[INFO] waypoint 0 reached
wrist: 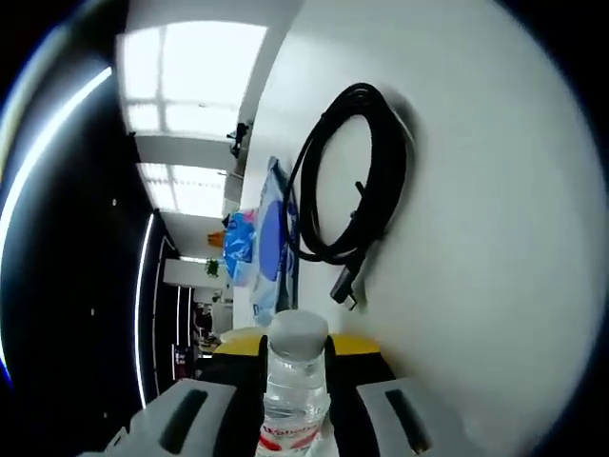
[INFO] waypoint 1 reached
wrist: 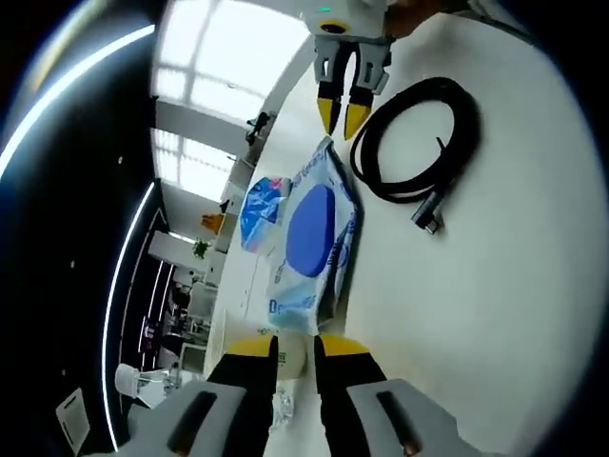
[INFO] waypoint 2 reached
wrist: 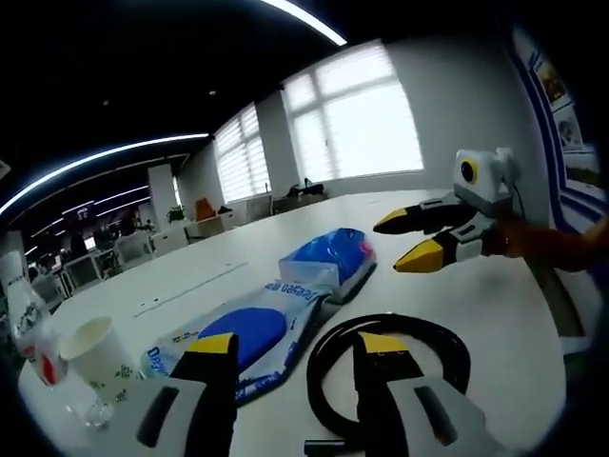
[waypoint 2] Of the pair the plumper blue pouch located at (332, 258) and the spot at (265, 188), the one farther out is the spot at (265, 188).
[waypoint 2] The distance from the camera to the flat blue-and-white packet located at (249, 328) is 19.7 centimetres.
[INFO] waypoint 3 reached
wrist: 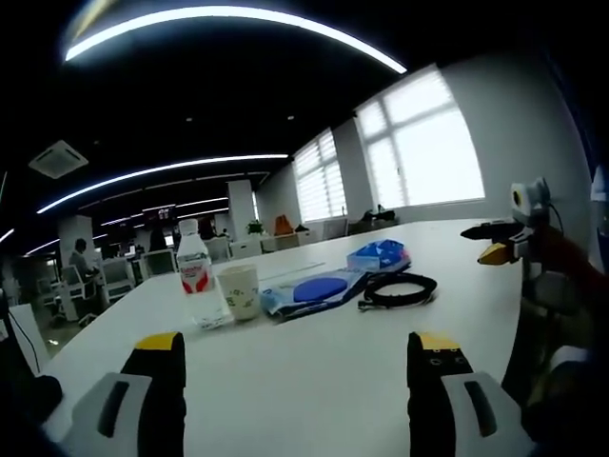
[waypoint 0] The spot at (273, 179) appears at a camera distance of 27.9 centimetres.
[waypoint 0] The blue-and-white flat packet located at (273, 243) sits 26.2 centimetres from the camera.
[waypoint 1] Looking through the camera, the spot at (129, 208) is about 286.3 centimetres away.
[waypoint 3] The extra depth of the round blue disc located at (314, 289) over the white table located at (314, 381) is 21.9 centimetres.
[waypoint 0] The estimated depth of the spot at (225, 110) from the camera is 207.0 centimetres.
